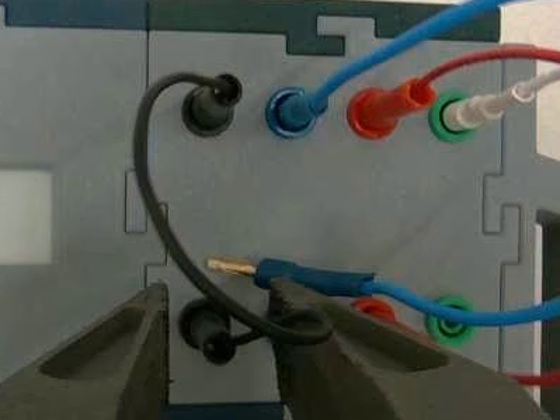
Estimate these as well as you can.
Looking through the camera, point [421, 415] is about 0.08 m away.
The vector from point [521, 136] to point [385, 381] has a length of 0.12 m.
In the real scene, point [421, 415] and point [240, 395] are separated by 0.09 m, point to point.
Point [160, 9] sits 0.16 m from the camera.
